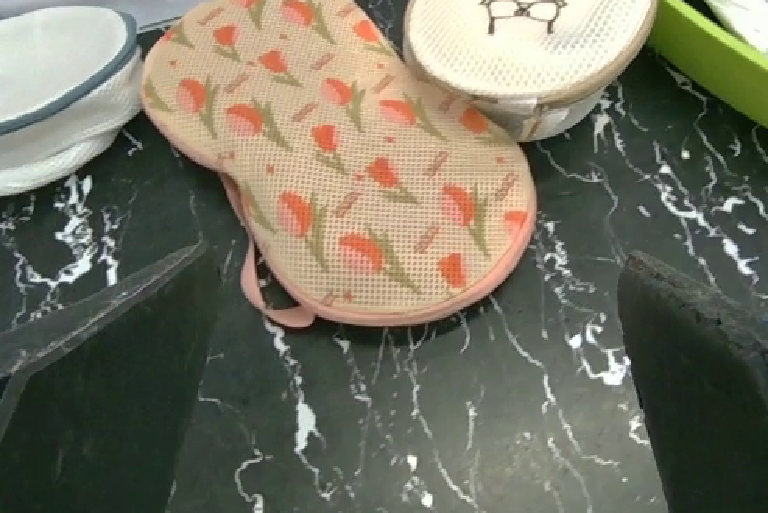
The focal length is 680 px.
The left/right gap between the gripper fingers and the laundry bag at pixel <379, 180> measures 1.1 inches to the left.
The z-distance from the camera to the laundry bag at pixel <379, 180> is 16.8 inches.
